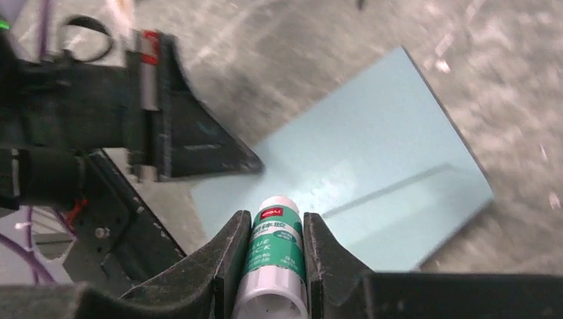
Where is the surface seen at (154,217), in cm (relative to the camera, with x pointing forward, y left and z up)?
(38.1, 12.5, -5.7)

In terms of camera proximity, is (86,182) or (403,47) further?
(86,182)

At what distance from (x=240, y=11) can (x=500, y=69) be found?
0.743ft

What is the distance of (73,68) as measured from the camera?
0.245 metres

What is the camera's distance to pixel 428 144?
264 millimetres

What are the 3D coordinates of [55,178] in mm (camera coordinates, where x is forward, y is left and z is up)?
(382, 222, -19)

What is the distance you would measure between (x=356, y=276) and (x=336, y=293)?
14 mm

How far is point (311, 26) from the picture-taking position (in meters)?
0.321

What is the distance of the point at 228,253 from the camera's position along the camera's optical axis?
0.098 metres

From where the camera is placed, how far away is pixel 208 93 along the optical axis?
365mm

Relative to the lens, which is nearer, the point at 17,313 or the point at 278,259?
the point at 17,313

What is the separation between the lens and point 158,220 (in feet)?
1.248

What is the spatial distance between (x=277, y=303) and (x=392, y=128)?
20.7 cm

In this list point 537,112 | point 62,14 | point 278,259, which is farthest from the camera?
point 62,14

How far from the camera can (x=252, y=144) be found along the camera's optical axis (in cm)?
33.4

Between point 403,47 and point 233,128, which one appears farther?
point 233,128

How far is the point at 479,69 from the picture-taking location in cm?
25.5

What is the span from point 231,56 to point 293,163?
121 millimetres

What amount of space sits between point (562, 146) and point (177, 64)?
0.252 metres

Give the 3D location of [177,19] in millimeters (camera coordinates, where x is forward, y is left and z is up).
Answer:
(397, 105, 141)

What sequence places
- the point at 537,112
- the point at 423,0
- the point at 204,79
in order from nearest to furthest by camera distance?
the point at 537,112 → the point at 423,0 → the point at 204,79

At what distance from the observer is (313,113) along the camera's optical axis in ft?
1.015

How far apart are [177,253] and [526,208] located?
28.5 cm
